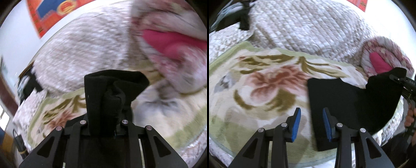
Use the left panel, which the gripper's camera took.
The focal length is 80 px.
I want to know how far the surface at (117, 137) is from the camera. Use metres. Roughly 0.063 metres.
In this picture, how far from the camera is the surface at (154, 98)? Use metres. Roughly 0.205 metres.
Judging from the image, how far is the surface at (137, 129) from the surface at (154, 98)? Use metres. Roughly 0.185 metres.
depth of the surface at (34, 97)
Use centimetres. Roughly 49.9 centimetres.
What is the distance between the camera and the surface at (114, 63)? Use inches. Roughly 19.1 inches.
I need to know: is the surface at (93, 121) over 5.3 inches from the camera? No.
